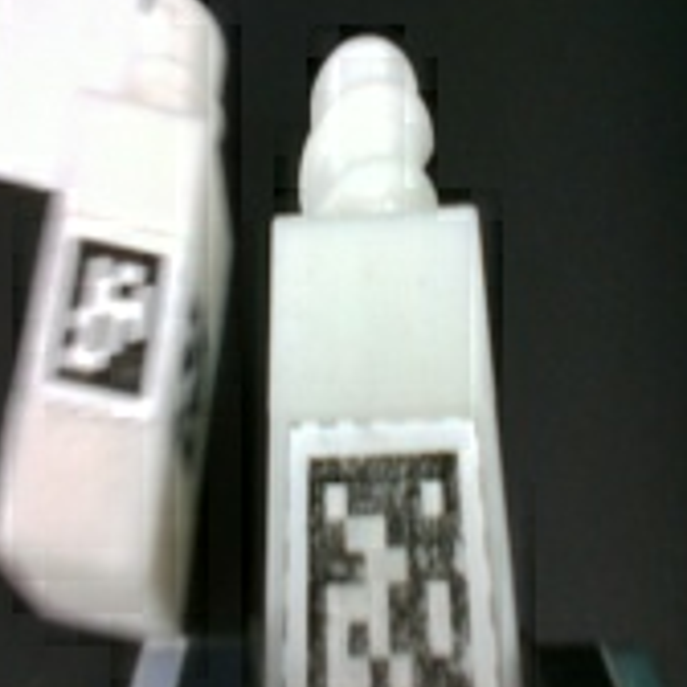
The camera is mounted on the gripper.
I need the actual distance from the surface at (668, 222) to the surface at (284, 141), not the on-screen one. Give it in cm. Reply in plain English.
distance from the surface at (668, 222) to the surface at (284, 141) is roughly 10.7 centimeters
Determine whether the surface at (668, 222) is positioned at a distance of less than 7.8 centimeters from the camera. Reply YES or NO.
NO.
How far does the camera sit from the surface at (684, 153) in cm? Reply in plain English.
From where the picture was taken, the surface at (684, 153) is about 18.4 centimeters away.
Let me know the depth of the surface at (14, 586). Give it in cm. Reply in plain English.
Seen from the camera, the surface at (14, 586) lies at a depth of 14.6 centimeters.
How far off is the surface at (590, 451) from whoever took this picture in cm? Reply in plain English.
The distance from the camera to the surface at (590, 451) is 16.0 centimeters.
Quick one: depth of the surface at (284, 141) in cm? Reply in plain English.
From the look of it, the surface at (284, 141) is 18.0 centimeters from the camera.
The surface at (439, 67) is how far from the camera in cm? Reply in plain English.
The distance from the camera to the surface at (439, 67) is 18.9 centimeters.
